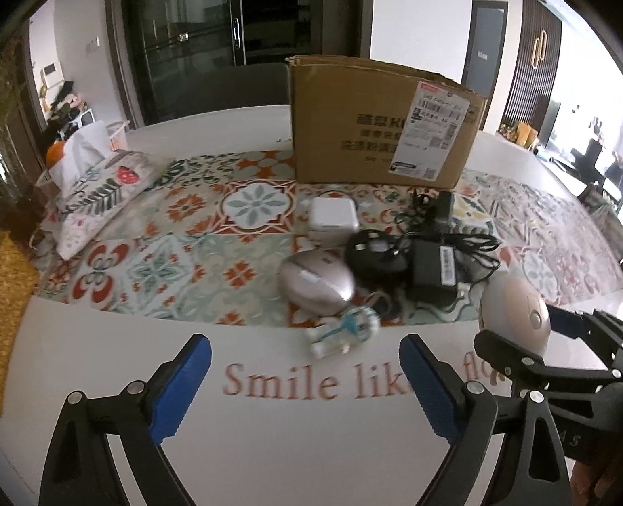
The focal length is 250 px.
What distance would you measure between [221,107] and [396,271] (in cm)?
69.1

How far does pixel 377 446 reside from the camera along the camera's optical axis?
127 millimetres

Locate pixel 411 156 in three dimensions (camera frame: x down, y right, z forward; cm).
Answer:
(-12.2, 12.4, 27.6)

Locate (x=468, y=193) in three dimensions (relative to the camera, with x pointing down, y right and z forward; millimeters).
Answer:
(-97, 245, 325)

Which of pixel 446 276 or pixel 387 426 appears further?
pixel 446 276

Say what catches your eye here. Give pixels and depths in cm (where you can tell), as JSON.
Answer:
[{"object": "floral tissue box", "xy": [97, 195], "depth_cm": 23.8}, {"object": "white charger cube", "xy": [333, 218], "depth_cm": 22.7}, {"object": "black power adapter", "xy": [431, 272], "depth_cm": 18.8}, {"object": "woven yellow mat", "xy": [5, 309]}, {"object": "silver oval case", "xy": [316, 283], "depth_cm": 17.9}]

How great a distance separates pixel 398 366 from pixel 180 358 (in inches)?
5.95

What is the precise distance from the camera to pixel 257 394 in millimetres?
151

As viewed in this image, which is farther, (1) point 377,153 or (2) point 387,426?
(1) point 377,153

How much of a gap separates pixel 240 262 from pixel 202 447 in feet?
0.54

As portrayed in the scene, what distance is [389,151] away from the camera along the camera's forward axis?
10.67 inches

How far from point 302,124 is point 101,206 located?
281 mm

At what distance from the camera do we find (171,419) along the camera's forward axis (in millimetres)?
62

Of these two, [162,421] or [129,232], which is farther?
[129,232]

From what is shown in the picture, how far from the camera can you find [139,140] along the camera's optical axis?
48.7 cm

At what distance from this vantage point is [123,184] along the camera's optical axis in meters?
0.27

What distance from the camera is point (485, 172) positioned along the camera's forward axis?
1.268ft

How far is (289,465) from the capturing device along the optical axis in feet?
0.39
